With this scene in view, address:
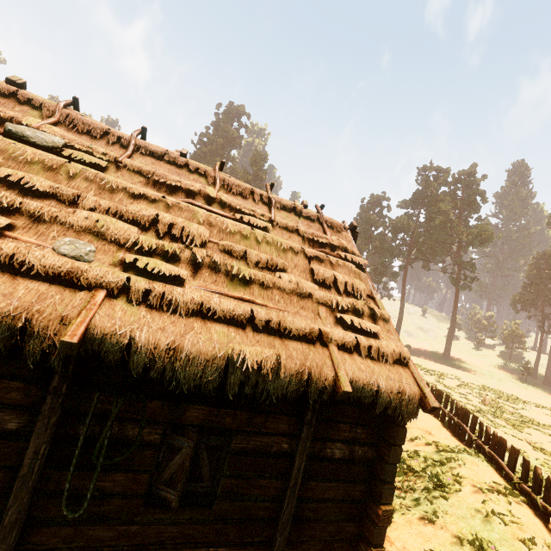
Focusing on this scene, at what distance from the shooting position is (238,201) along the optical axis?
7902 millimetres

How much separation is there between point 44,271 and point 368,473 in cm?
678

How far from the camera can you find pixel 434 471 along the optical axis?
812cm

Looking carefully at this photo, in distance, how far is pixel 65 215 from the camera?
15.3ft

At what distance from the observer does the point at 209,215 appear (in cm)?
646

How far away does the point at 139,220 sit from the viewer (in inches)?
212

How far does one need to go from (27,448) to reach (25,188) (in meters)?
4.17

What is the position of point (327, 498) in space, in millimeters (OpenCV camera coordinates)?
(992, 4238, 5246)

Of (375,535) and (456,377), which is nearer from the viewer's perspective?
(375,535)

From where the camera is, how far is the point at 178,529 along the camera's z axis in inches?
171

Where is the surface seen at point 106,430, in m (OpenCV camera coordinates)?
(-2.33, 2.14, 3.80)

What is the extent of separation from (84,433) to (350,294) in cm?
592

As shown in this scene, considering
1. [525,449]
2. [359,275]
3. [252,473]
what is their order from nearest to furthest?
1. [252,473]
2. [359,275]
3. [525,449]

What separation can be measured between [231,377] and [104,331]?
6.17ft

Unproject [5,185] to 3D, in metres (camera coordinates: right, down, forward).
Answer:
(-4.62, -1.54, 4.71)

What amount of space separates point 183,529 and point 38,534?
194cm

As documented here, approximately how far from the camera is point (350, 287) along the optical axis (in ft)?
23.1

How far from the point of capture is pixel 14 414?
3648 millimetres

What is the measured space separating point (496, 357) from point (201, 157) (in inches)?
2952

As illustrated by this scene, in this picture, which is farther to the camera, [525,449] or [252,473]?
[525,449]

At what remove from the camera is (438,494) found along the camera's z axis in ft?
23.0

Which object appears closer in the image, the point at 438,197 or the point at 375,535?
the point at 375,535

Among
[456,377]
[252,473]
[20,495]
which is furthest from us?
[456,377]
